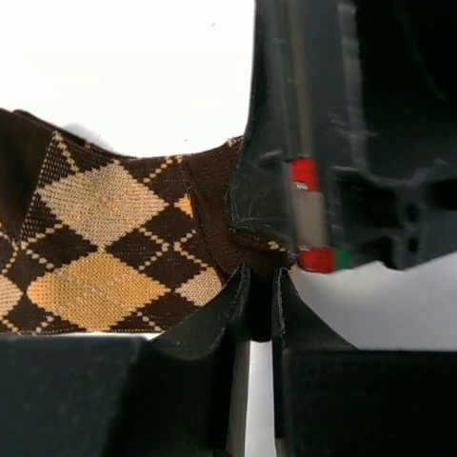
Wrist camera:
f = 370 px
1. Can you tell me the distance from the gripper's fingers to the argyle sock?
74 mm.
